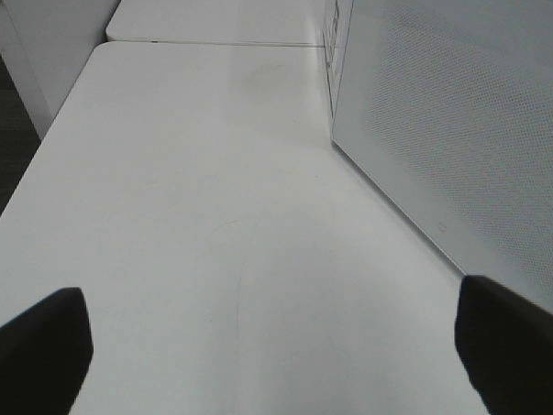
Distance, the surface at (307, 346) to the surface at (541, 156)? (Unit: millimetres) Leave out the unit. 226
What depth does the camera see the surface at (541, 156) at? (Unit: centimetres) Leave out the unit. 31.0
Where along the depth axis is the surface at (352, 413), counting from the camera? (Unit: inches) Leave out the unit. 13.7
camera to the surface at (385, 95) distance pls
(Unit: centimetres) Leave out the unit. 42.3
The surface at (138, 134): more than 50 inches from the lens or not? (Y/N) N.
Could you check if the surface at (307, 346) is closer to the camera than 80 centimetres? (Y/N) Y.
